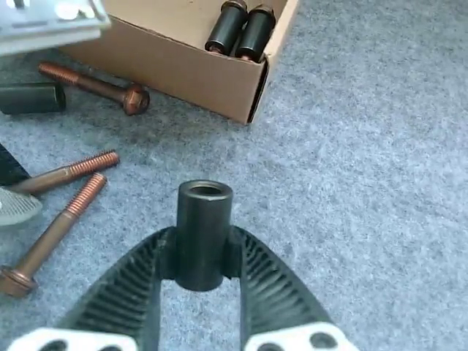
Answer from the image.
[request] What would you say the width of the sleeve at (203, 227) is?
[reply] Approximately 1.8 centimeters.
